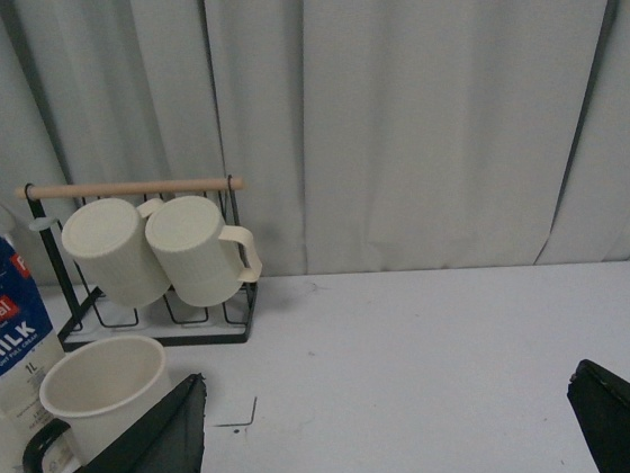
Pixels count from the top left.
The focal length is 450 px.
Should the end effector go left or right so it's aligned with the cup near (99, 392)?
left
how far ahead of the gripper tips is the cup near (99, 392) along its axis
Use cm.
22.1 centimetres
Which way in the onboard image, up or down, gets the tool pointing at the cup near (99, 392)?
down
